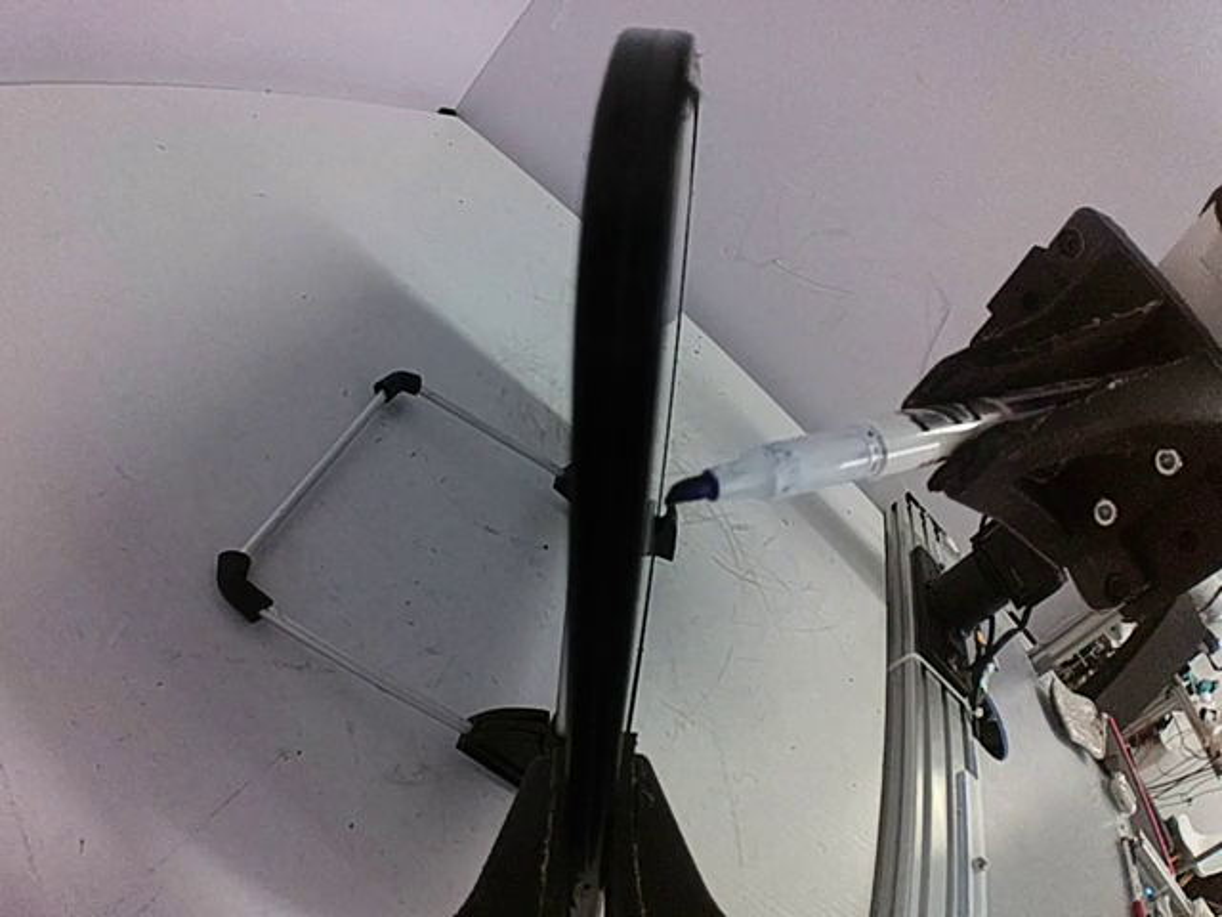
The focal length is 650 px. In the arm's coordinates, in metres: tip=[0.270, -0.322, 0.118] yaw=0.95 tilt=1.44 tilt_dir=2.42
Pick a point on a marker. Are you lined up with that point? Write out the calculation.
Marker: pixel (898, 444)
Where the gripper would land, going straight down: (357, 899)
Offset right in the picture ~ 0.018 m
Offset up in the picture ~ 0.034 m
Picture right, in the arm's axes = (cos(yaw), sin(yaw)) = (cos(0.95), sin(0.95)) = (0.582, 0.813)
Picture up, in the arm's axes = (-sin(yaw), cos(yaw)) = (-0.813, 0.582)
Move = offset right * picture right + offset up * picture up = 0.018 * (0.582, 0.813) + 0.034 * (-0.813, 0.582) = (-0.017, 0.034) m
Target = tip + move = (0.270, -0.322) + (-0.017, 0.034) = (0.253, -0.288) m
Length of the move = sqrt((-0.017)**2 + 0.034**2) = 0.038 m
Lined up (within 0.02 m)? 0.038 >= 0.02, so no
